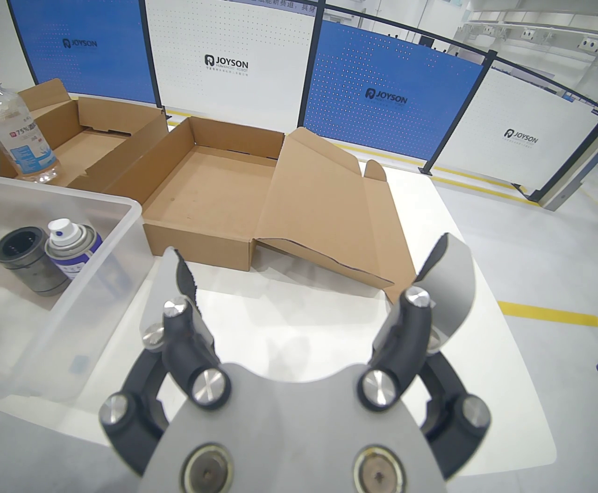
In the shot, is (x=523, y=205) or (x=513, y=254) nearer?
(x=513, y=254)

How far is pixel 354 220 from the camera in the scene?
39.8 cm

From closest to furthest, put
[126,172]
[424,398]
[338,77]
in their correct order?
[424,398], [126,172], [338,77]

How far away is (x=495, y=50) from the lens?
2159mm

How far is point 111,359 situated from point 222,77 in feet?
8.259

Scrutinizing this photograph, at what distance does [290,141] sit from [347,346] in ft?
1.299

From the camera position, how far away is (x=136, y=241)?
0.787ft

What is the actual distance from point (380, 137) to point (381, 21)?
0.937m

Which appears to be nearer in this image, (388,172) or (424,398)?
(424,398)

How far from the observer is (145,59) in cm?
197.6

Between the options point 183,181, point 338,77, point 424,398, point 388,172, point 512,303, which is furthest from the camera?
point 338,77

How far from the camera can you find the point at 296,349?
0.849 feet

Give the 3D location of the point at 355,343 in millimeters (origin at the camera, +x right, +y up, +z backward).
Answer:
(70, -131, -275)

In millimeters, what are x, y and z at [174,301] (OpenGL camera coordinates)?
(-47, -24, -83)

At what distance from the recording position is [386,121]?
214.7cm

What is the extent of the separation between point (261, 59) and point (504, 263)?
256.9cm

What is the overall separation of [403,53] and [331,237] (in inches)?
87.16

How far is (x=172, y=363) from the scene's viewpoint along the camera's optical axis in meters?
0.067

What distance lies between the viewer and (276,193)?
13.43 inches

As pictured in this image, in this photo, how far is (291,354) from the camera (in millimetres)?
255

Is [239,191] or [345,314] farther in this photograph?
[239,191]

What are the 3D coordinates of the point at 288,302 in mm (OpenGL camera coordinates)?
(-13, -86, -297)

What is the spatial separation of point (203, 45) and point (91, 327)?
253.3 cm
